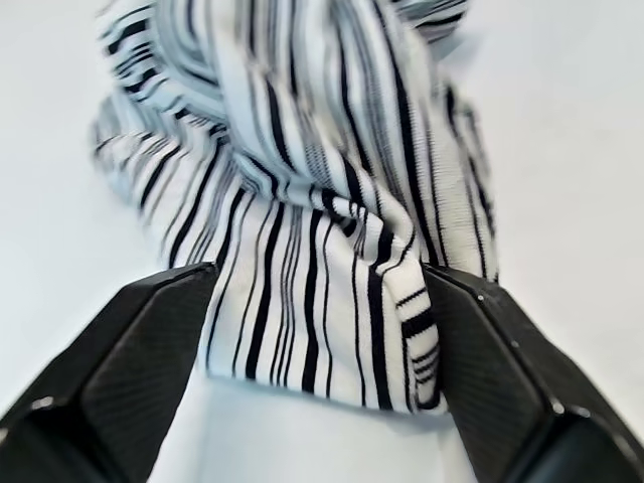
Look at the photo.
> Guess how far the spot at pixel column 314, row 263 is from the lens.
[1] 100 millimeters
[2] 141 millimeters
[1] 100 millimeters
> Is the spot at pixel column 309, row 64 less than 70 millimeters out from the lens?
[1] Yes
[2] No
[2] No
> Is the spot at pixel column 312, row 346 nearer than 40 millimeters to the camera or not?
[1] Yes
[2] No
[2] No
